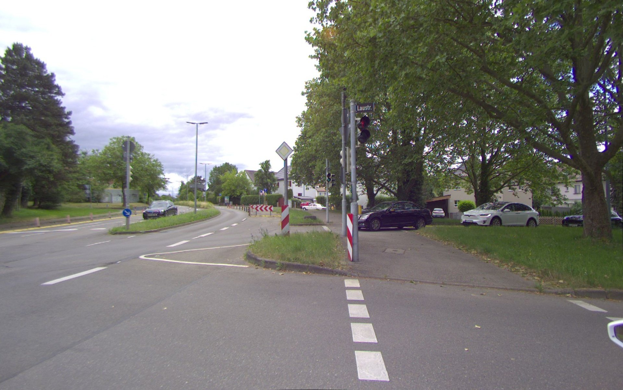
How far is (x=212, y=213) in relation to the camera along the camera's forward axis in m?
31.8

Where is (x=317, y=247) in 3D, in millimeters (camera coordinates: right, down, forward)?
(78, 1092, 7197)

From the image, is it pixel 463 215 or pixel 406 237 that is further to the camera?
pixel 463 215

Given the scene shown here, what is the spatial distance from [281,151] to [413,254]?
4.96m

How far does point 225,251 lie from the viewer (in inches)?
343

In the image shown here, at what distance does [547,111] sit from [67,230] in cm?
2133

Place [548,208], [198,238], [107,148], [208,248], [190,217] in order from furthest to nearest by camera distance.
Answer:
[107,148] → [548,208] → [190,217] → [198,238] → [208,248]

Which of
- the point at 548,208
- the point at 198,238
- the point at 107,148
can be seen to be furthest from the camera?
the point at 107,148

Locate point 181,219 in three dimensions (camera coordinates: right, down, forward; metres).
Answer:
(-8.88, 1.40, 21.37)

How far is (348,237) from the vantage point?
23.0 feet

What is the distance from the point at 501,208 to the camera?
59.4 feet

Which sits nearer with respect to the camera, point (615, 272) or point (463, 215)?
point (615, 272)

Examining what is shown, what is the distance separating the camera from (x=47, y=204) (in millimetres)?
40956

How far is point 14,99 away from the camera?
27994mm

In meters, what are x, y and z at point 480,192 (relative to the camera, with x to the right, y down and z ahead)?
(16.42, -0.42, 31.55)

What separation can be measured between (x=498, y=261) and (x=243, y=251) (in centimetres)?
594

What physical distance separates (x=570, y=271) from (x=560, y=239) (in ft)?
16.9

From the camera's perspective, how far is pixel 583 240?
10.4 meters

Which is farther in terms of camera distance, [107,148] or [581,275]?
[107,148]

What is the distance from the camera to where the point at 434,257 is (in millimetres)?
7354

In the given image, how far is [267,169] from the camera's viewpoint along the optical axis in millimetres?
73931

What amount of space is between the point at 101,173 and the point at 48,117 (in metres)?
30.8

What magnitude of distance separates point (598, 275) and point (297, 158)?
2793 centimetres
